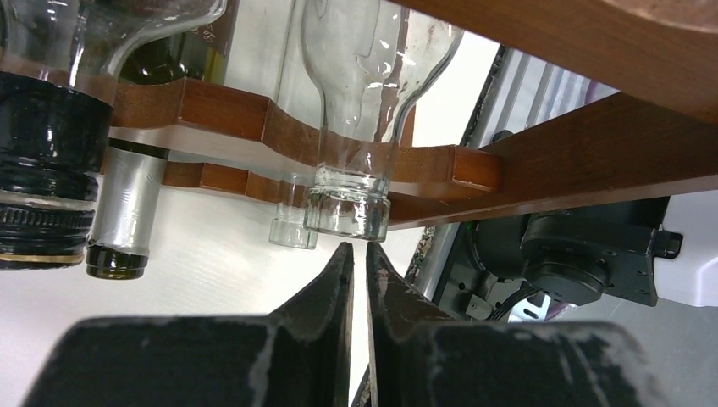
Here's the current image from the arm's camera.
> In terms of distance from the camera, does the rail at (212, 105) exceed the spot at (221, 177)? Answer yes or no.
No
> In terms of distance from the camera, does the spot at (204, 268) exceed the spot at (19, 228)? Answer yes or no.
Yes
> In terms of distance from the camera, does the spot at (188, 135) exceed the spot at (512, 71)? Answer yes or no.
No
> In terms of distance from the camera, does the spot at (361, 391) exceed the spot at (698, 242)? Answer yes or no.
Yes
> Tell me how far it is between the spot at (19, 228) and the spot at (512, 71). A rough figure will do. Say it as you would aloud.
Thirty-eight centimetres
